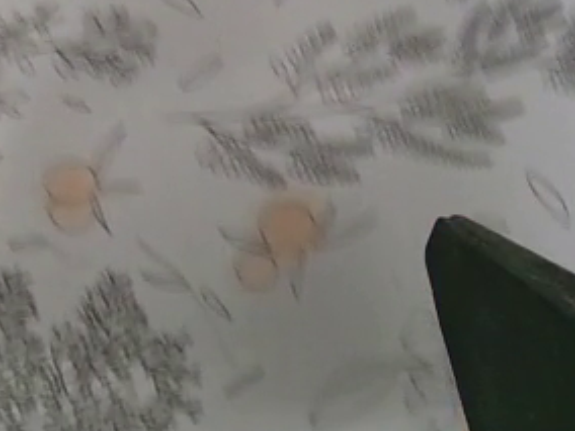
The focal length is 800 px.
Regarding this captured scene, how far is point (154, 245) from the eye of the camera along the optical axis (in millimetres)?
171

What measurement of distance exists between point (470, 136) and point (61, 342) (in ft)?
0.324

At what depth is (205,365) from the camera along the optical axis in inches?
6.74

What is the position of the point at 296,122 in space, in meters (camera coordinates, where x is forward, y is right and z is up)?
(0.175, 0.002, 0.021)

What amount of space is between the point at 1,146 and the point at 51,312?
38 mm

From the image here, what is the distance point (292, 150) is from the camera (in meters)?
0.175

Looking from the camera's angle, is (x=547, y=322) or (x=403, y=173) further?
(x=403, y=173)

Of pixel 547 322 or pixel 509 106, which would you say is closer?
pixel 547 322

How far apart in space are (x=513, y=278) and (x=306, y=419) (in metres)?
0.070

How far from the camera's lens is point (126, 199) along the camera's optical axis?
171mm

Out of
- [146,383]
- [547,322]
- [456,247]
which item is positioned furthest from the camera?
[146,383]

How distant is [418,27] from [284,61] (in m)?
0.031

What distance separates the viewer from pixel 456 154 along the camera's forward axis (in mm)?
178

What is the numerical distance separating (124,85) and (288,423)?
0.263 feet

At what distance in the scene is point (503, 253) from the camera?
12.8 cm

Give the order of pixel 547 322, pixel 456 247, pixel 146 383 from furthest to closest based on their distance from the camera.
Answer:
pixel 146 383
pixel 456 247
pixel 547 322

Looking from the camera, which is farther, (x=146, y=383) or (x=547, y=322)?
(x=146, y=383)

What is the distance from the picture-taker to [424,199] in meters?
0.177

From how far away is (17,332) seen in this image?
16.8cm

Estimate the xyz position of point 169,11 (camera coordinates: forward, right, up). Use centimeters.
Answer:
(17.4, -2.6, 4.6)

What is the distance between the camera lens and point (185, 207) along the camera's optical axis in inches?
6.78

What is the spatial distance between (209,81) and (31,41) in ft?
0.136

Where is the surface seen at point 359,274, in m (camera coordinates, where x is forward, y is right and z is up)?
(0.175, 0.015, -0.012)
